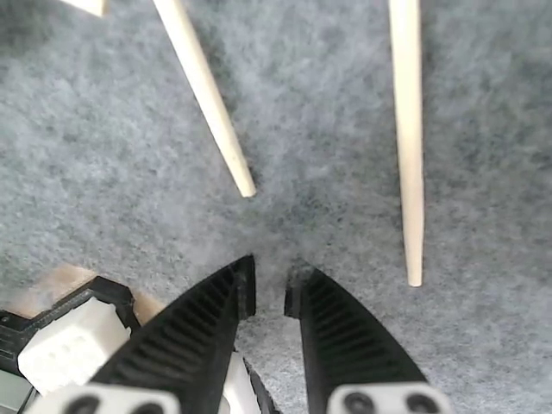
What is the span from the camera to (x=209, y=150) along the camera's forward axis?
0.374 feet

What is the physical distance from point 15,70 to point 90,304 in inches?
3.66

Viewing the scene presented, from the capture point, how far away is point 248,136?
0.357 feet

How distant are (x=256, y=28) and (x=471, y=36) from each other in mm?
48

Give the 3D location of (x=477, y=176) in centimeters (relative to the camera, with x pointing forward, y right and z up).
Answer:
(10.5, 5.2, 0.8)

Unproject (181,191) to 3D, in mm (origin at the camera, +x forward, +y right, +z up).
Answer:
(125, -33, 5)

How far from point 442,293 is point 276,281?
5.7 centimetres

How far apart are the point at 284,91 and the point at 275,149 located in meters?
0.02

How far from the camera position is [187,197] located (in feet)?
0.41

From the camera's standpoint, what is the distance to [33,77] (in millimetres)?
110

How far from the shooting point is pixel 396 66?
89 millimetres

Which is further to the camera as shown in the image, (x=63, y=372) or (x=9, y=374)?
(x=9, y=374)

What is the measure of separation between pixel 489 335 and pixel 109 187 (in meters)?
0.14

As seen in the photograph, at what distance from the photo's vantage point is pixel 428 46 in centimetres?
8.9

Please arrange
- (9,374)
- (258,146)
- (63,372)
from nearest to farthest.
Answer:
(258,146)
(63,372)
(9,374)

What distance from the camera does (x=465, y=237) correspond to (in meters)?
0.12

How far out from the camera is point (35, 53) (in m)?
0.11

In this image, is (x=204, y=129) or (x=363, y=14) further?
(x=204, y=129)

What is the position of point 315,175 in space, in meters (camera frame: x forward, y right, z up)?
(0.113, 0.009, 0.009)

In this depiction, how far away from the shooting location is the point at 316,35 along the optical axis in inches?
3.58

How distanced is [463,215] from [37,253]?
0.15 meters

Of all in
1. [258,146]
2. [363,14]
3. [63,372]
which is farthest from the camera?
[63,372]

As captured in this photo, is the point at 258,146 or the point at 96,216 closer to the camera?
the point at 258,146
